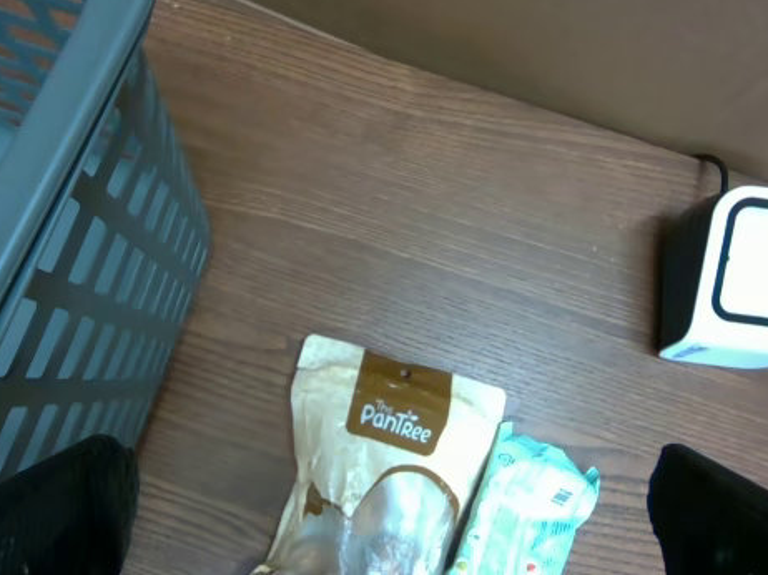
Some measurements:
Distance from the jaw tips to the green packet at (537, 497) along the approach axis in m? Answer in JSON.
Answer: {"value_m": 0.20}
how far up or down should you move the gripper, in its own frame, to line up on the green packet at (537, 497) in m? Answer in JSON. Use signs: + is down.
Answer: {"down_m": 0.23}
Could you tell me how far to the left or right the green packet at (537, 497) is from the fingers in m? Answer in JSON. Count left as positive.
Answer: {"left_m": -0.10}
